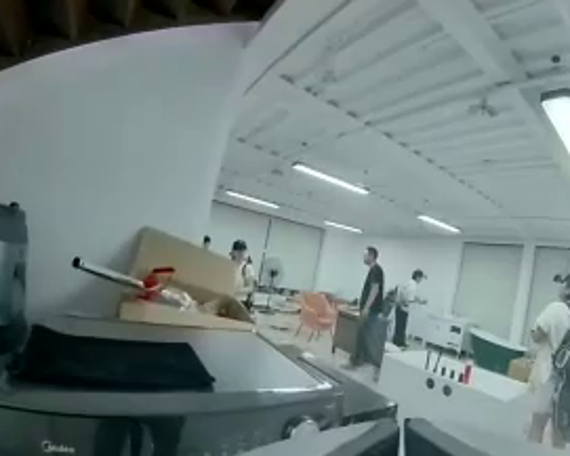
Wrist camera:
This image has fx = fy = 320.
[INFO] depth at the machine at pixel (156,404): 46 centimeters.
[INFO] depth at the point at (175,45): 182 centimeters.
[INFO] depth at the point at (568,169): 218 centimeters.
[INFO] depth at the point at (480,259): 507 centimeters.
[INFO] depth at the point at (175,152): 193 centimeters.
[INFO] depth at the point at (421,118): 274 centimeters.
